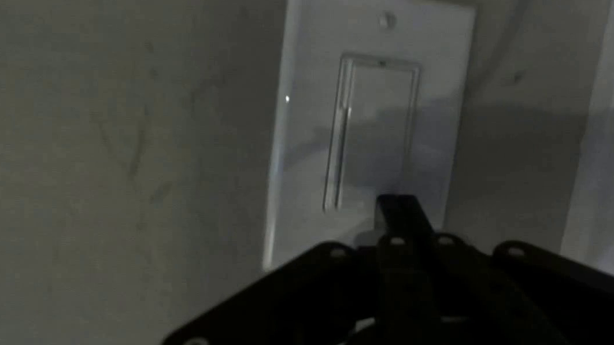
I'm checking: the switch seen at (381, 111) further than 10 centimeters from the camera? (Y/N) Y.
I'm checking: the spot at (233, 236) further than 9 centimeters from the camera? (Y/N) Y.
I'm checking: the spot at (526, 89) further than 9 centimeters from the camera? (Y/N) Y.
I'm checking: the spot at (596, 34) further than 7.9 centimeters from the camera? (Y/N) Y.
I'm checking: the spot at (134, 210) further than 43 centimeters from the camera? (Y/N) N.
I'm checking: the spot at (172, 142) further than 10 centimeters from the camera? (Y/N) Y.
